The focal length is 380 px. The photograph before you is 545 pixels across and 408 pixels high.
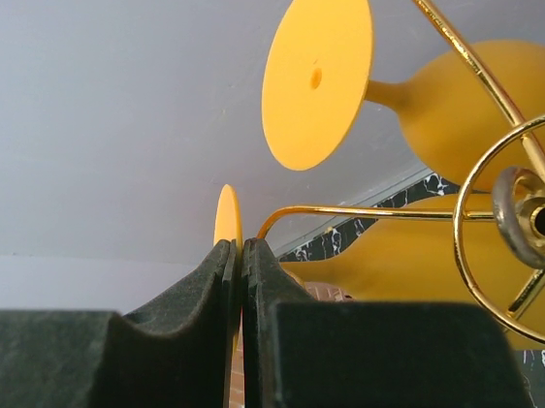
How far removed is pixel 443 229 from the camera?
17.1 centimetres

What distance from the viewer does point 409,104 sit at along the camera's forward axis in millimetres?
175

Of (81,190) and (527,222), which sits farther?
(81,190)

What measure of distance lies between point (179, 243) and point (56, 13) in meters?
0.566

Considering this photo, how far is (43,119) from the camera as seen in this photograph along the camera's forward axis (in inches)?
16.62

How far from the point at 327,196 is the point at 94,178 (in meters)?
0.360

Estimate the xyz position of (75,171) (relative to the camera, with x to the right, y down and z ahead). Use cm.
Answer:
(-27.8, -4.6, 52.5)

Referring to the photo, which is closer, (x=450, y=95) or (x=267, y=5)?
(x=450, y=95)

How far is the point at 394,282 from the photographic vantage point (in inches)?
6.56

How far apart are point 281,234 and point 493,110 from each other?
2.046ft

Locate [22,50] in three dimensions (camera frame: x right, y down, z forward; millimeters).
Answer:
(-227, -139, 335)

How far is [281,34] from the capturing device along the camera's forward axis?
17.1 centimetres

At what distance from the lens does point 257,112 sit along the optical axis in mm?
433

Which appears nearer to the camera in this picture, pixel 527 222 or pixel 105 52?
pixel 527 222

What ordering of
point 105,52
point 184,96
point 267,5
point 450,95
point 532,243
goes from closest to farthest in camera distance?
point 532,243
point 450,95
point 267,5
point 105,52
point 184,96

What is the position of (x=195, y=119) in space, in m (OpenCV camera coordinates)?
(-0.089, -0.098, 0.439)

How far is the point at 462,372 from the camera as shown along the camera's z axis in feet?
0.103

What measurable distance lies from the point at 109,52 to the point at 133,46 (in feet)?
0.083

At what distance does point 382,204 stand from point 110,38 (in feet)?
1.400

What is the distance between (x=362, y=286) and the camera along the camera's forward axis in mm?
172

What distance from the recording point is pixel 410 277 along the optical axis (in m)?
0.164

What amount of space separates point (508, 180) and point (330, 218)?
2.015 ft

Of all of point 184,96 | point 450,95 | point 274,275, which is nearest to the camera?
point 274,275
